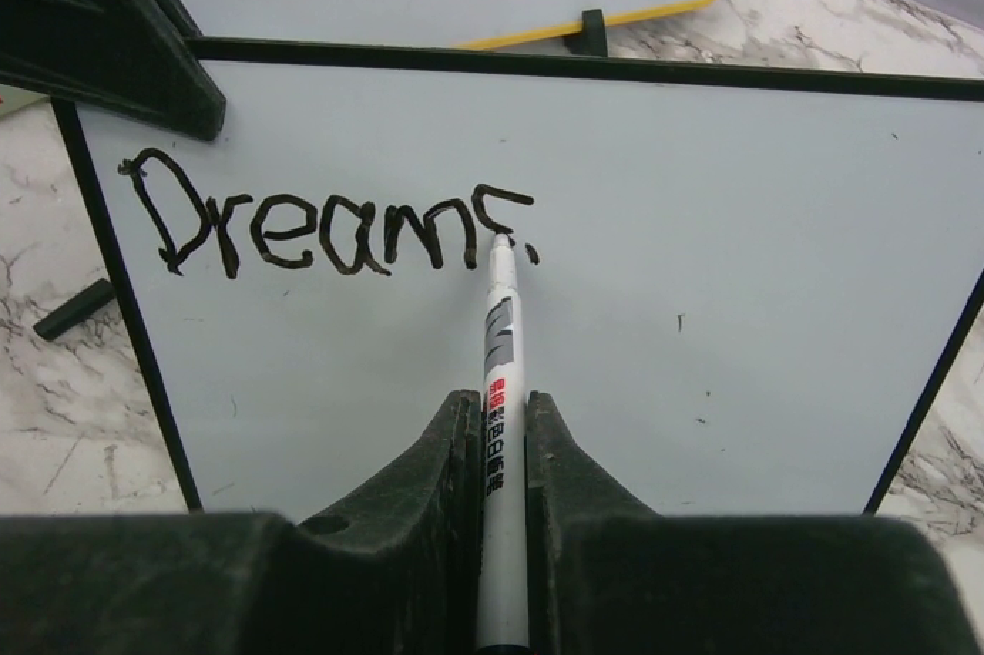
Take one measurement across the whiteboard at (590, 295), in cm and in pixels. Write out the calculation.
True size ≈ 29.8 cm
Edge pixels: (109, 273), (976, 313)
Apparent size = √((976 − 109)² + (313 − 273)²) = 868 px
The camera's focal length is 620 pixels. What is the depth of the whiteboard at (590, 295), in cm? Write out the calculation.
Depth = focal length × true size ÷ apparent size = 620 × 29.8 ÷ 868 = 21.3 cm
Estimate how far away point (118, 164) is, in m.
0.176
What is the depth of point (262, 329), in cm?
20.8
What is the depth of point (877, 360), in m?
0.226
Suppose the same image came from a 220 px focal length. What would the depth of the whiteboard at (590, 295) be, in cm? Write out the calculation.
Depth = focal length × true size ÷ apparent size = 220 × 29.8 ÷ 868 = 7.6 cm
